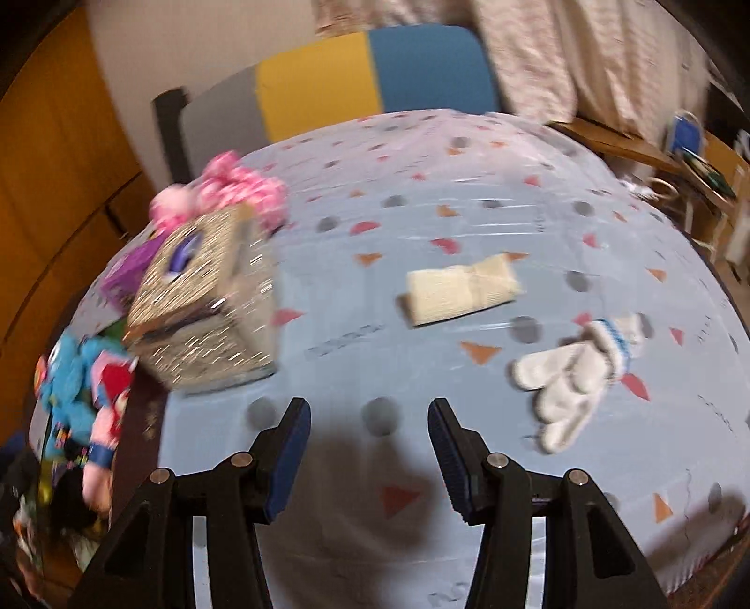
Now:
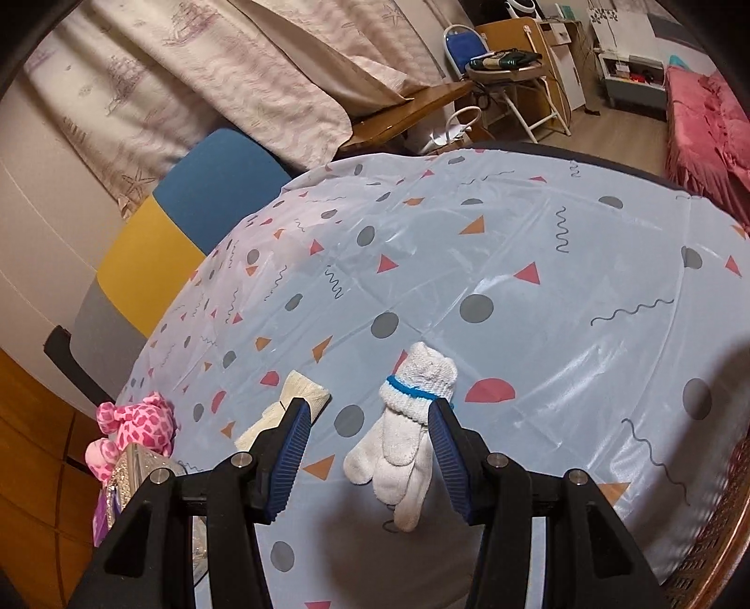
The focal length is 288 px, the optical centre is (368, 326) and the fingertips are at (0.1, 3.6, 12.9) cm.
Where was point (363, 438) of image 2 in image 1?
[548, 350]
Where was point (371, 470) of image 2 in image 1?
[543, 381]
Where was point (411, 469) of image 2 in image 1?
[583, 400]
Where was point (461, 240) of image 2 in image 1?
[645, 272]
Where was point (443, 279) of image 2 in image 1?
[626, 287]
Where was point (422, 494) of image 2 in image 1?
[578, 427]
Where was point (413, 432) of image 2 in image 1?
[602, 372]
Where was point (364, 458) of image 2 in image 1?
[540, 368]
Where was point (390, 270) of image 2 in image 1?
[592, 247]
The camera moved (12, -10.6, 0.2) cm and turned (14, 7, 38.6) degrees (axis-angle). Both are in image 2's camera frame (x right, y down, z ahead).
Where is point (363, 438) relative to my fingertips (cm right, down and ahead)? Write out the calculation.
Same point in image 1: (548, 350)
Lens distortion: too large to triangulate
Depth by eye ~ 20.9 cm
Right of the camera ~ -0.4 cm
Down from the camera ~ 8.5 cm
From the fingertips = (right, down, depth) - fingertips = (-0.4, 8.5, 20.9) - (0.1, 3.6, 12.9) = (-0.5, 4.9, 8.0) cm
Between the fingers? no
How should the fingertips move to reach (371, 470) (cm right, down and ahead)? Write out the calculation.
Same point in image 1: (543, 381)
Lens distortion: too large to triangulate
Depth by eye ~ 19.6 cm
Right of the camera ~ 0.2 cm
Down from the camera ~ 10.7 cm
From the fingertips = (right, down, depth) - fingertips = (0.2, 10.7, 19.6) - (0.1, 3.6, 12.9) = (0.1, 7.1, 6.7) cm
Between the fingers? no
